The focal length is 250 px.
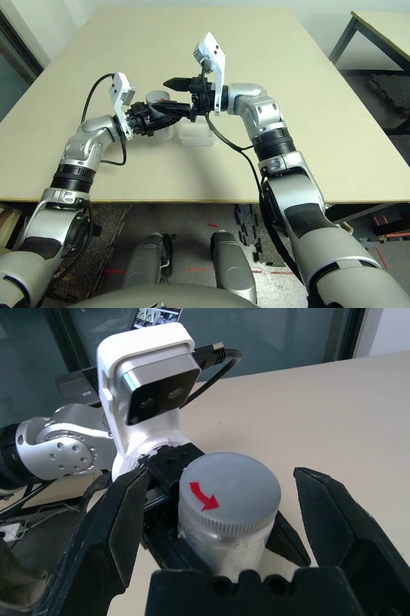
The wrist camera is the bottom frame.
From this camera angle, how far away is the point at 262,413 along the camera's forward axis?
20.85 inches

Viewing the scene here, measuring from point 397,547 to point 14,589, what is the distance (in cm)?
88.4

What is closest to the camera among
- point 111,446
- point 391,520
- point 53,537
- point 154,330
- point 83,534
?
point 83,534

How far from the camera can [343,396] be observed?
549 millimetres

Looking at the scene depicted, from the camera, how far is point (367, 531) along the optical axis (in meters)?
0.078

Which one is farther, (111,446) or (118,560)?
(111,446)

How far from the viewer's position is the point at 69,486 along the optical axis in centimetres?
147.1

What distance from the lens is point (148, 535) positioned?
6.02 inches

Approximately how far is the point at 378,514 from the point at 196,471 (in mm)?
280

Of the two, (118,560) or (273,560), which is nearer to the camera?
(118,560)

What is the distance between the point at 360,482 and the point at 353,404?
24.4cm

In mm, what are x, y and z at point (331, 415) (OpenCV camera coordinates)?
(256, -90, 494)

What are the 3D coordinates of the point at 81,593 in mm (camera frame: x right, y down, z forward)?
(-31, 35, 66)

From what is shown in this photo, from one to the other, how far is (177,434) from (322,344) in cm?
144.6

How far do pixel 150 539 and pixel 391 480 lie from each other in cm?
34.7

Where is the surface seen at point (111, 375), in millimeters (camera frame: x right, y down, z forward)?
(-49, -47, 138)

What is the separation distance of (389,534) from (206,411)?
1.289 feet

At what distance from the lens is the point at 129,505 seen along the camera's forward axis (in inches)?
3.75

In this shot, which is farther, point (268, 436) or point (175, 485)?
point (268, 436)

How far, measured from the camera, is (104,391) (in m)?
0.153

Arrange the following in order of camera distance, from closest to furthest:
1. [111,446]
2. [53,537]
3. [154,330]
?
[154,330] → [111,446] → [53,537]

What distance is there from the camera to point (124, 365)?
133mm

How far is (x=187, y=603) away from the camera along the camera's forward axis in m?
0.057
